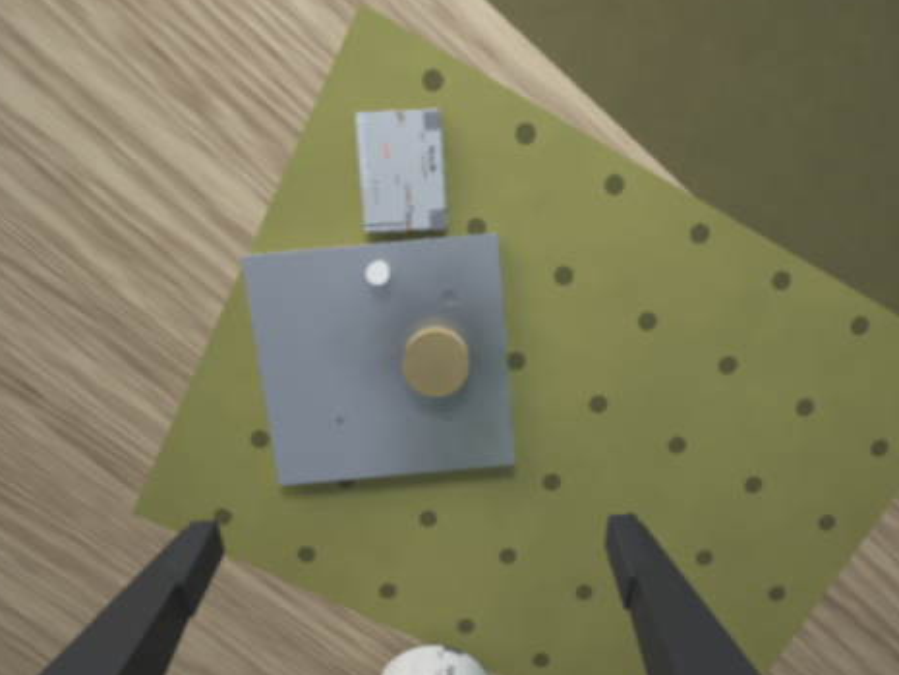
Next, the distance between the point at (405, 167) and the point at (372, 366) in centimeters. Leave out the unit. 10
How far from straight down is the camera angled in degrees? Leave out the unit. 10
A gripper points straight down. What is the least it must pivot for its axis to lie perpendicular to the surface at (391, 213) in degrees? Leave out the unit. 0
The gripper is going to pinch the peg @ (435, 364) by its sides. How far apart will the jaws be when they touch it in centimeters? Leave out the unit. 3
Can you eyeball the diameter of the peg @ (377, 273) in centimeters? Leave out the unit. 1
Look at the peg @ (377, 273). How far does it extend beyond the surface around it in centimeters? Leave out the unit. 1
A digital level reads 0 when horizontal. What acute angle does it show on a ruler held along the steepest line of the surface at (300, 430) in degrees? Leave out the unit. 0
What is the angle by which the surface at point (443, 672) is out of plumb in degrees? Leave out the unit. 0
